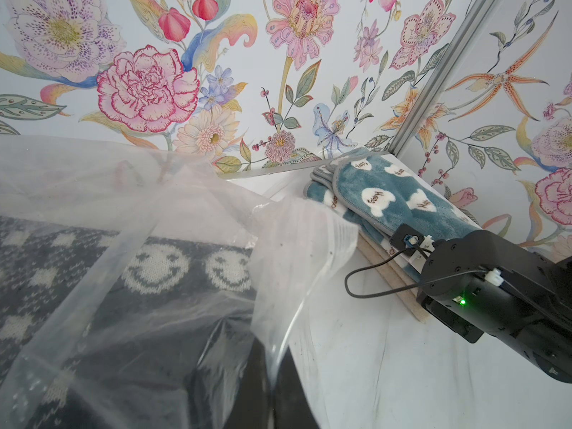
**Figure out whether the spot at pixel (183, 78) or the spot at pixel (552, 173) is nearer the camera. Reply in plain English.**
Of the spot at pixel (552, 173) and the spot at pixel (183, 78), the camera is closer to the spot at pixel (183, 78).

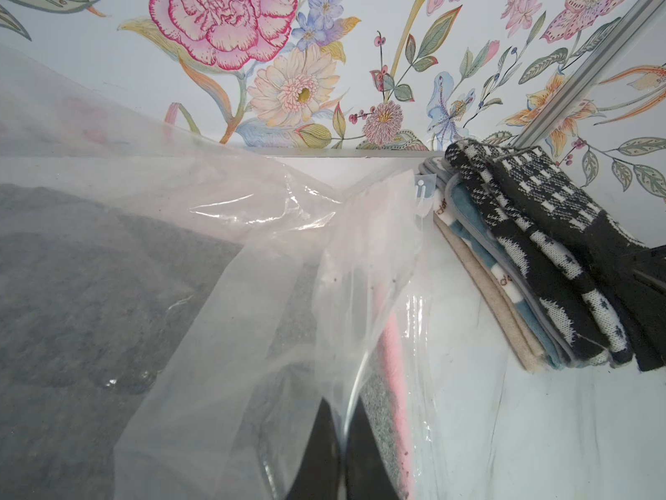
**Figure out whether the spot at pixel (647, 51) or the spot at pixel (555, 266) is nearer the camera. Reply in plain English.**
Of the spot at pixel (555, 266) and the spot at pixel (647, 51), the camera is closer to the spot at pixel (555, 266).

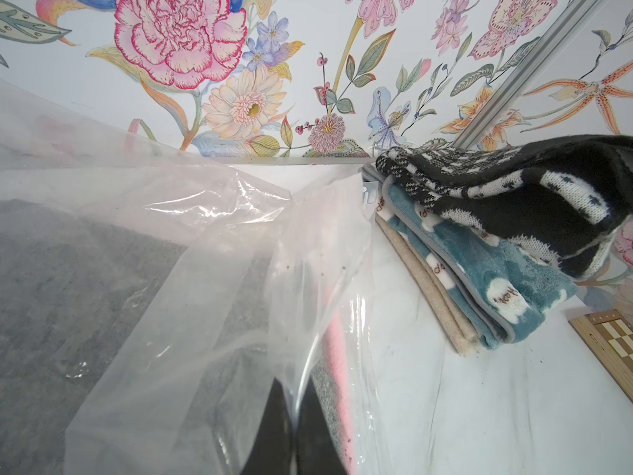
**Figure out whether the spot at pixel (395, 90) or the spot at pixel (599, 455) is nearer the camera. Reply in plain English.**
Of the spot at pixel (599, 455) and the spot at pixel (395, 90), the camera is closer to the spot at pixel (599, 455).

